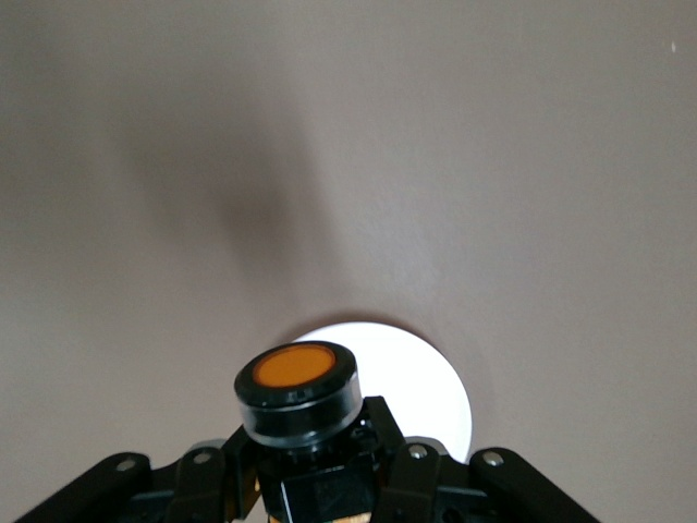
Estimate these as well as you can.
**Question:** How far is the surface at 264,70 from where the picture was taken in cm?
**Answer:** 31.2

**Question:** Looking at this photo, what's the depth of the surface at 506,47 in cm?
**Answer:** 31.7

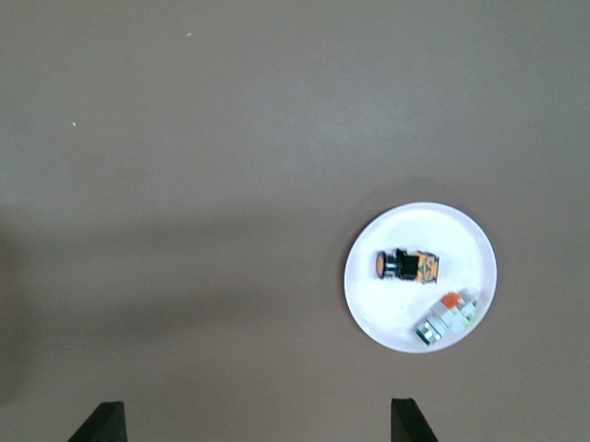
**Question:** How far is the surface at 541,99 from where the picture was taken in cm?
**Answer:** 53.8

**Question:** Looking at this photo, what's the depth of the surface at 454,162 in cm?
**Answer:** 54.2

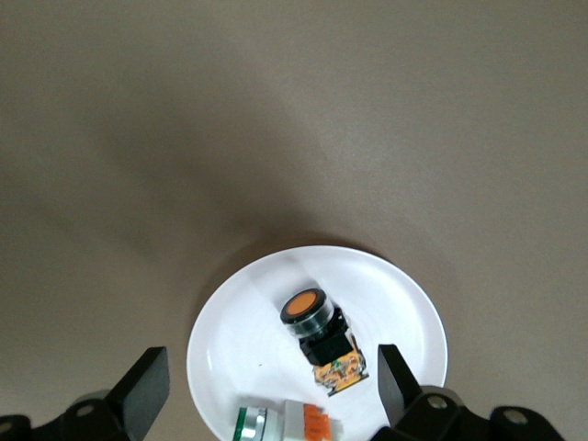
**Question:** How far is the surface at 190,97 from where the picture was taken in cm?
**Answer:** 22.6

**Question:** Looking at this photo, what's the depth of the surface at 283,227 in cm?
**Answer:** 24.7

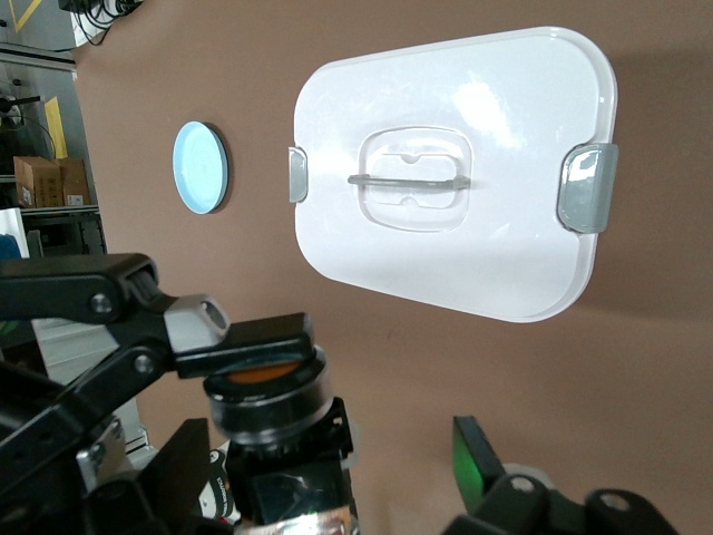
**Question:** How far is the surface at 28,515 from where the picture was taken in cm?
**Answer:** 9.6

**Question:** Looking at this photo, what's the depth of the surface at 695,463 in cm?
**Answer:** 43.9

